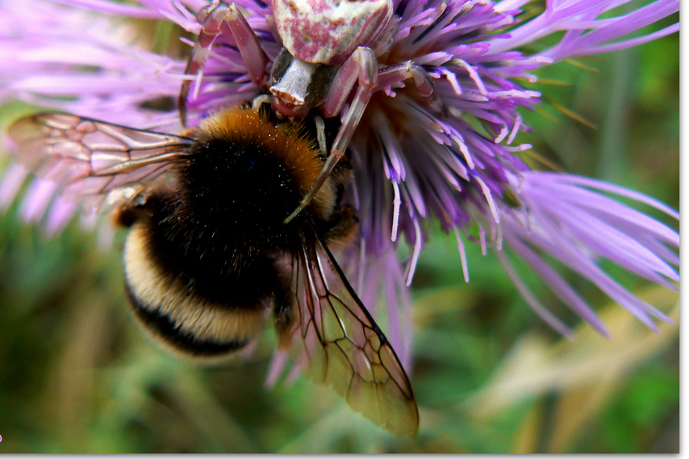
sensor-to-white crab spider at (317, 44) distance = 5.3 centimetres
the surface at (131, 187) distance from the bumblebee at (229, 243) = 0.9 centimetres
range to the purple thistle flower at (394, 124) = 6.0 centimetres
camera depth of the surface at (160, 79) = 6.3 centimetres
